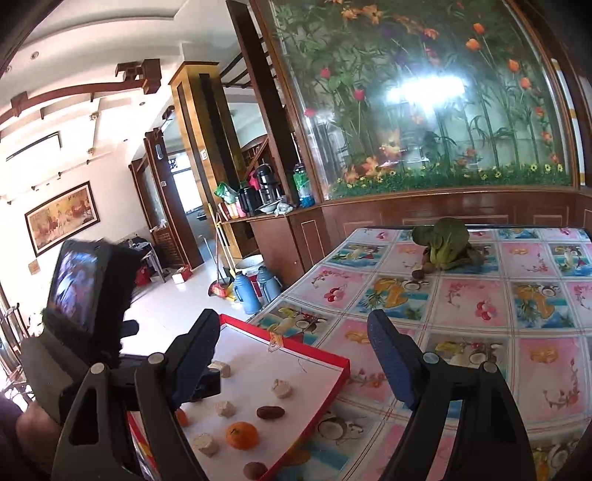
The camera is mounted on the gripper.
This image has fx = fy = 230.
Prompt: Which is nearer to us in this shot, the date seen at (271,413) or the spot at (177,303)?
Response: That would be the date seen at (271,413).

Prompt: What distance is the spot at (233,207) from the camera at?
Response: Roughly 1.88 m.

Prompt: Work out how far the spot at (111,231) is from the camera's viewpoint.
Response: I'd estimate 3.49 m.

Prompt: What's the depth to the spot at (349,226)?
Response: It's about 1.43 m away.

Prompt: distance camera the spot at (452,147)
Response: It's roughly 0.91 m from the lens.

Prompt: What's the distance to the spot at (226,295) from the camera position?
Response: 2.16 m.

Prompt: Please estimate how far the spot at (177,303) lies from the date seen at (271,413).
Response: Approximately 2.54 m.

